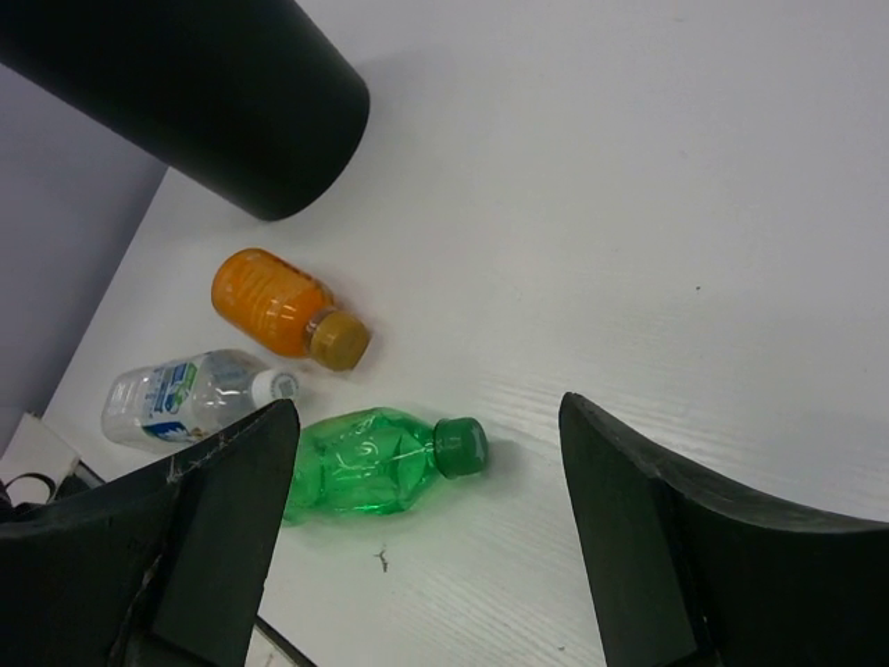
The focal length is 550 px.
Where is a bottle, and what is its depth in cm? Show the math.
Position in the image: (264, 295)
Edge pixels: (221, 266), (358, 358)
Apparent span = √((358 − 221)² + (358 − 266)²) = 165 px
True span ≈ 12.4 cm
Depth = focal length × true span ÷ apparent span = 550 × 12.4 ÷ 165 = 41.3 cm
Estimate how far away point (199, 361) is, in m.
0.398
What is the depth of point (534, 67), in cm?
40.3
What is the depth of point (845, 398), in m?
0.226
